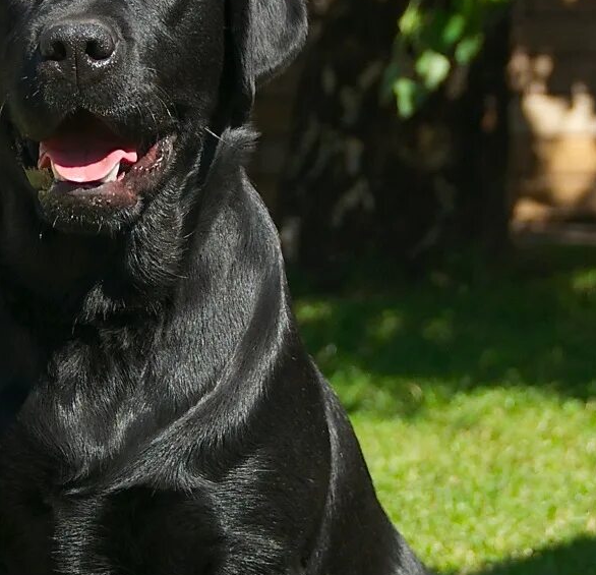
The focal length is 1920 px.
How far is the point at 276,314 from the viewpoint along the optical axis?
318cm

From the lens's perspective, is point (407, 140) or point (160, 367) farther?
point (407, 140)

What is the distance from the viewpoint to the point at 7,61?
3.02 meters

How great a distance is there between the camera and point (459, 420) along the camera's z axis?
7.22m

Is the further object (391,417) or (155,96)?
(391,417)

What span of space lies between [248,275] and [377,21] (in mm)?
6062

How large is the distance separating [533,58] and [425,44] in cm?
438

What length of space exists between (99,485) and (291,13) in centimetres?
92

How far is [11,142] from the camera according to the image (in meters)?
3.04

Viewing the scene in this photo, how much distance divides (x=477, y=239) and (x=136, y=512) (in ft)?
22.3

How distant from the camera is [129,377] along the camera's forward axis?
3025 millimetres

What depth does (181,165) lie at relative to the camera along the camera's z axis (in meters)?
3.14

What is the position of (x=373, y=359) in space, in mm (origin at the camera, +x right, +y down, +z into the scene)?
(318, 304, 8080)

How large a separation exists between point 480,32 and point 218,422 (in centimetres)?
547

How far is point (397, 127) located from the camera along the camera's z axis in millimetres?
9237

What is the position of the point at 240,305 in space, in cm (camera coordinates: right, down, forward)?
(-9, 3, 313)

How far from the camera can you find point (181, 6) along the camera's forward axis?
3.14 meters

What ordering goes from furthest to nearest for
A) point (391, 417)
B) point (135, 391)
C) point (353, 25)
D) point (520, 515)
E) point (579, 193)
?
point (579, 193) → point (353, 25) → point (391, 417) → point (520, 515) → point (135, 391)

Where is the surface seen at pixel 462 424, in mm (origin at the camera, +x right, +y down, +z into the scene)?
(611, 512, 7169)

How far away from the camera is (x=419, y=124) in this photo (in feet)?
30.4

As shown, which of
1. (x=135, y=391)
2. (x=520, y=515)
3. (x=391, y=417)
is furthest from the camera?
(x=391, y=417)

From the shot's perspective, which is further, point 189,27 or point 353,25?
point 353,25

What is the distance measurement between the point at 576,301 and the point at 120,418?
6395 mm
